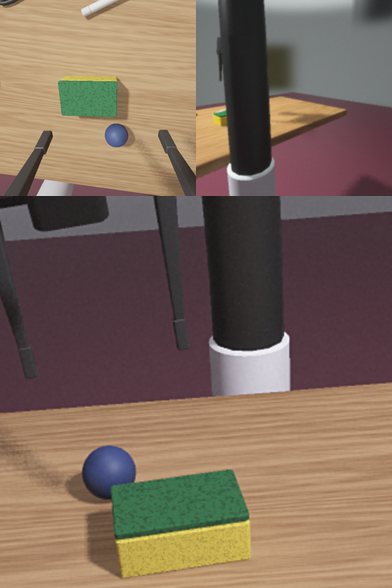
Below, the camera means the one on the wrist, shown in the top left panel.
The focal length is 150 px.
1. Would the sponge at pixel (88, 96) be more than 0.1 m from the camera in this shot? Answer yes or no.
yes
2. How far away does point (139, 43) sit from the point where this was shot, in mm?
241 mm
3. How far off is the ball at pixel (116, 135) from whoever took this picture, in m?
0.260 m
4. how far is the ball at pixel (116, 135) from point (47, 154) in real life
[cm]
17.3 cm
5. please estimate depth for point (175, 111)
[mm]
274 mm
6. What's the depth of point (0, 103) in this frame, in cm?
30.8 cm
